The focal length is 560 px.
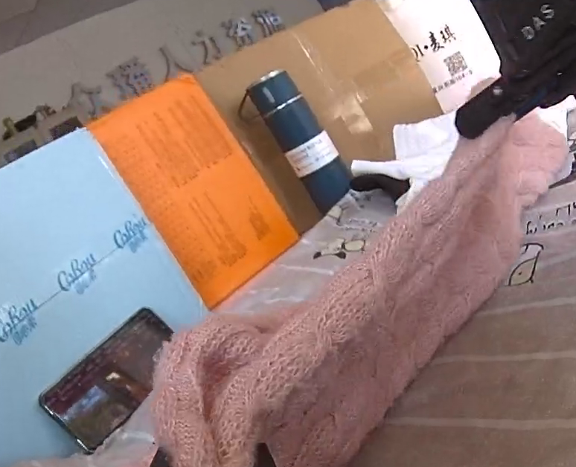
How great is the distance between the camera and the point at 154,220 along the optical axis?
68.7cm

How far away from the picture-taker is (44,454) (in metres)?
0.436

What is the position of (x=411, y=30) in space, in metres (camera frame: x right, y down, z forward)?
(0.250, -0.408, 1.040)

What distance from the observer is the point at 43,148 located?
0.552 m

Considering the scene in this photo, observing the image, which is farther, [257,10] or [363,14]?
[257,10]

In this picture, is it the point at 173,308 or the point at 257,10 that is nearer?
the point at 173,308

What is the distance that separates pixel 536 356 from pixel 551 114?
40.5 cm

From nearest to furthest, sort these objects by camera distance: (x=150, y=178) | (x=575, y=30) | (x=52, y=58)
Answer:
(x=575, y=30) < (x=150, y=178) < (x=52, y=58)

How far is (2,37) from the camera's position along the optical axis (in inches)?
147.91

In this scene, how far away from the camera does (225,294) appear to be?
0.721m

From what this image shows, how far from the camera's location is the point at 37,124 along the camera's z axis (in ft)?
12.288

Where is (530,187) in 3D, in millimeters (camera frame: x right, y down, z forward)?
(194, -42, 415)

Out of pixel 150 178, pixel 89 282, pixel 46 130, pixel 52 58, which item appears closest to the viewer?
pixel 89 282

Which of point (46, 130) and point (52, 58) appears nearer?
point (46, 130)

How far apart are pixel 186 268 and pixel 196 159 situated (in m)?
0.147

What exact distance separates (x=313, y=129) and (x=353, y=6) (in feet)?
1.068

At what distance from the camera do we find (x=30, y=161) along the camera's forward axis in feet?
1.752

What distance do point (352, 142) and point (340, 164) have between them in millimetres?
123

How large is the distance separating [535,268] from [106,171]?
0.461 metres

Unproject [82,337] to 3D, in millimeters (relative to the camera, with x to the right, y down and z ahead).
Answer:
(-200, 99, 510)

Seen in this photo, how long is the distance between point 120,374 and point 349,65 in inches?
24.74

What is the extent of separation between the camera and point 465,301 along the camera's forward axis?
29.9 cm

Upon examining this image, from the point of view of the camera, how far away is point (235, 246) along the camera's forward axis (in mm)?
741
